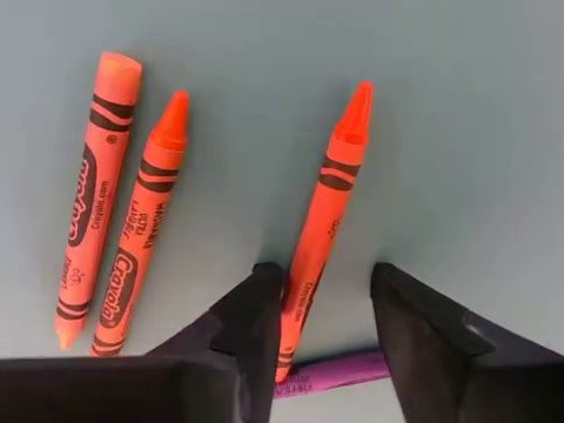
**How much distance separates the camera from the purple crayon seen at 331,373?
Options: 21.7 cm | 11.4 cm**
11.4 cm

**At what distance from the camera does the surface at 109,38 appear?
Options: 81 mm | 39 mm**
81 mm

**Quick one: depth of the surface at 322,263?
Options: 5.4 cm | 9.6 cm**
9.6 cm

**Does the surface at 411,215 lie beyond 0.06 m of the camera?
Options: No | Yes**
Yes

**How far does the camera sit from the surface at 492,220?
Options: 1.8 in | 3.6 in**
3.6 in

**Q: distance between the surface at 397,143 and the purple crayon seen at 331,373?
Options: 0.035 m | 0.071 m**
0.071 m

